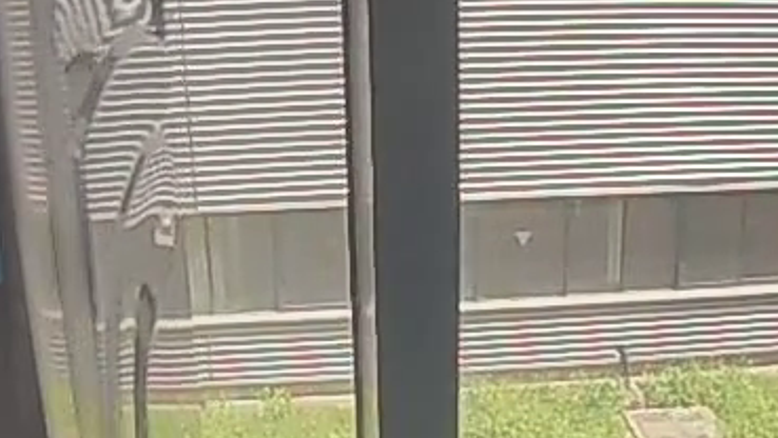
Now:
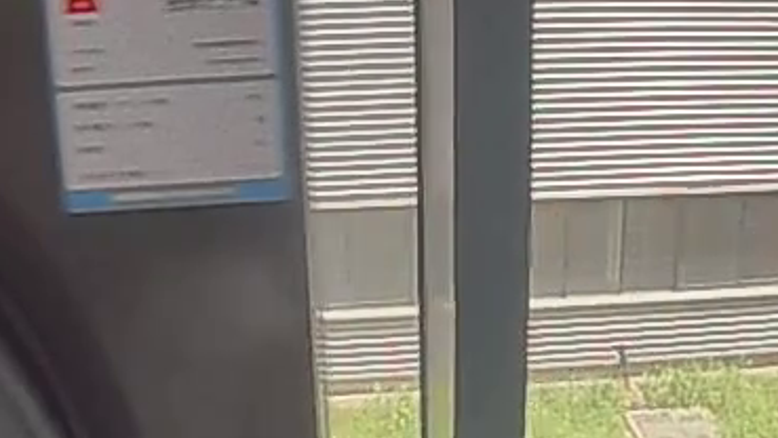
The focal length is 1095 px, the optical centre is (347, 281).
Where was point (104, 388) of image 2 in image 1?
out of view
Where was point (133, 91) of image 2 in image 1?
out of view
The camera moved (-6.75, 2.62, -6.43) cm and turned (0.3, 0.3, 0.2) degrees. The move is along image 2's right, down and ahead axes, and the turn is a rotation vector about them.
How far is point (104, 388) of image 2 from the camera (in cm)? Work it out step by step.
Same point in image 1: out of view, so can't triangulate
Depth ≈ 33.6 cm
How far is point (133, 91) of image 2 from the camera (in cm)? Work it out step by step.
Same point in image 1: out of view, so can't triangulate
Depth ≈ 30.5 cm
